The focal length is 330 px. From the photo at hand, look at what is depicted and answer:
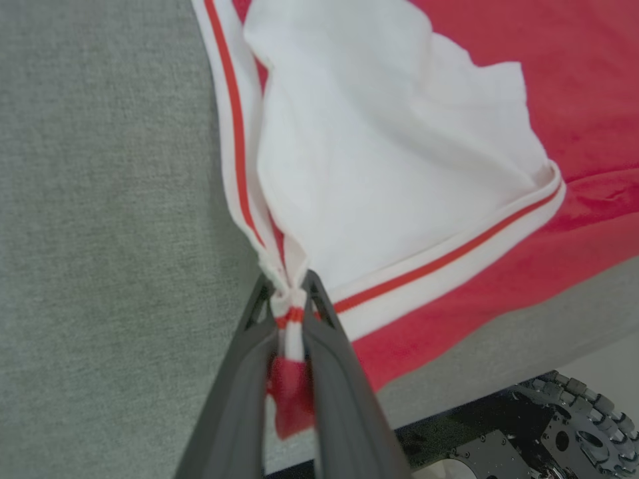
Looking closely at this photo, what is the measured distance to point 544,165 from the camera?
0.703 ft

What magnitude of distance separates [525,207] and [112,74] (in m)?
0.225

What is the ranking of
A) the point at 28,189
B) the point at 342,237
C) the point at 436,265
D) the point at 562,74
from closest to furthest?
the point at 28,189, the point at 342,237, the point at 436,265, the point at 562,74

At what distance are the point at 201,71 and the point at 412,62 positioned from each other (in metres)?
0.098

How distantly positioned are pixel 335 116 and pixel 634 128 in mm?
223

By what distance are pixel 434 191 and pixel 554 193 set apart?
8.8 cm

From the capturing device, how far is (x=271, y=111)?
139 millimetres

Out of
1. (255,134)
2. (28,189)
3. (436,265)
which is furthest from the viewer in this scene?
(436,265)

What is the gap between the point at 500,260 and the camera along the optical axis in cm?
20.9

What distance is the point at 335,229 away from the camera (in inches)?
6.39

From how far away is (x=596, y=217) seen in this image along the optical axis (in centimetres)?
23.4

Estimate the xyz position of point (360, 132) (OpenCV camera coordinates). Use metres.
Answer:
(0.020, -0.053, 0.164)

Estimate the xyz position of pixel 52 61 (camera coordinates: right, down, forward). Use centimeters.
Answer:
(-9.4, -6.3, 10.2)

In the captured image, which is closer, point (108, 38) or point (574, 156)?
point (108, 38)

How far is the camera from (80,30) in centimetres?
10.6

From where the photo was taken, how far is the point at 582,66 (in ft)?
0.714

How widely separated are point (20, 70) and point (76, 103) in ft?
0.069

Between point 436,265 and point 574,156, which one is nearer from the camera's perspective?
point 436,265

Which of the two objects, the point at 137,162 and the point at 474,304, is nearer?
the point at 137,162

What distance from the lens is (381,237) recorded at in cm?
17.5

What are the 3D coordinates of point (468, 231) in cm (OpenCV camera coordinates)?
(8.3, -0.5, 19.5)

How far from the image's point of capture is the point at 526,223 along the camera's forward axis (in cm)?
21.0

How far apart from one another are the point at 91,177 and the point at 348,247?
0.115 m
